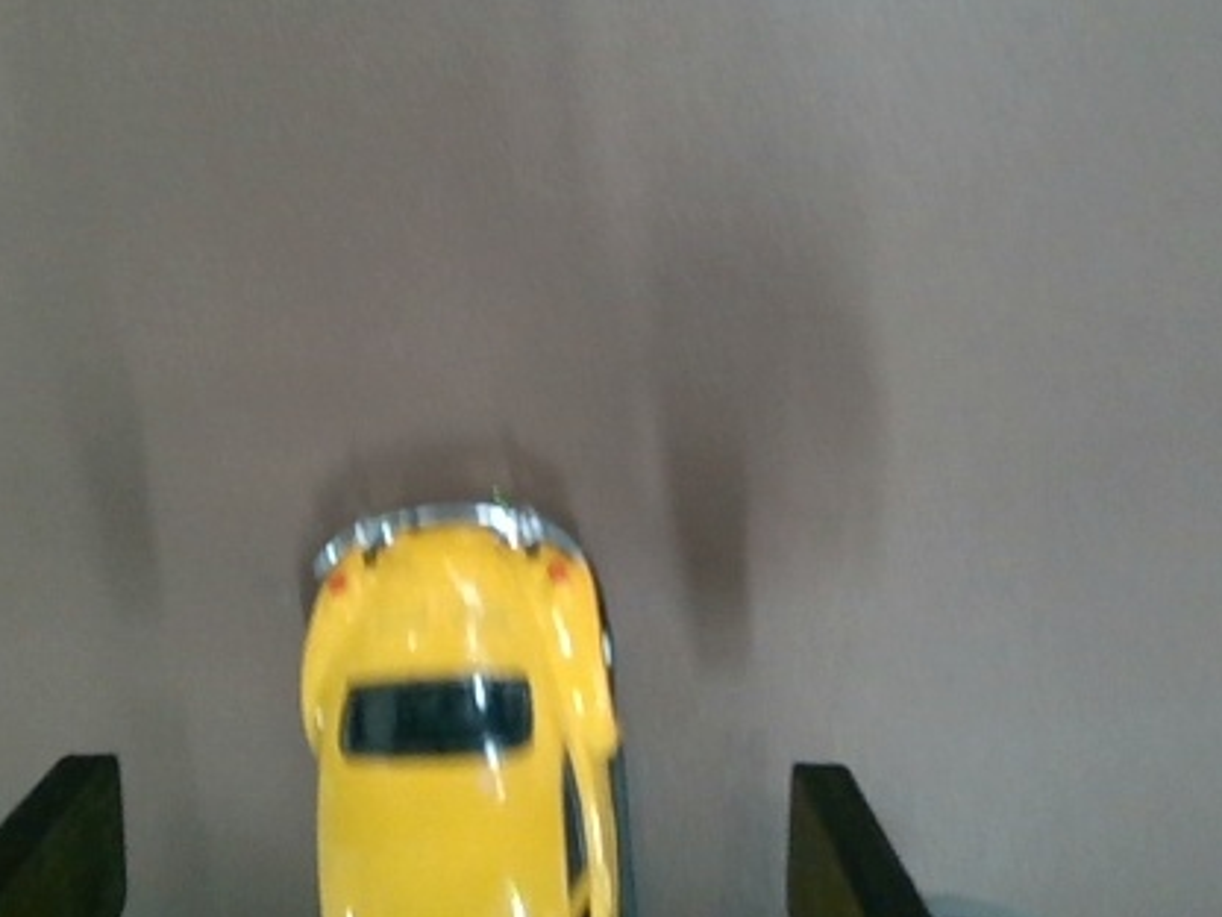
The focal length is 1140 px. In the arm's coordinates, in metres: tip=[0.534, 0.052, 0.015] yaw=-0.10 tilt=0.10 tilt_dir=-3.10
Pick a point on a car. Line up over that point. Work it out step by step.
Car: pixel (468, 839)
Spot straight below the gripper: (466, 788)
Gap right in the picture ≈ 0.003 m
Gap up in the picture ≈ 0.002 m
Picture right, in the arm's axes = (cos(yaw), sin(yaw)) = (cos(-0.10), sin(-0.10)) = (0.995, -0.100)
Picture up, in the arm's axes = (-sin(yaw), cos(yaw)) = (0.100, 0.995)
Move = gap right * picture right + gap up * picture up = 0.003 * (0.995, -0.100) + 0.002 * (0.100, 0.995) = (0.003, 0.002) m
Goal = tip + move = (0.534, 0.052) + (0.003, 0.002) = (0.537, 0.054) m
Distance to move = sqrt(0.003^2 + 0.002^2) = 0.004 m
Lined up to begin with (within 0.02 m)? 0.004 < 0.02, so yes
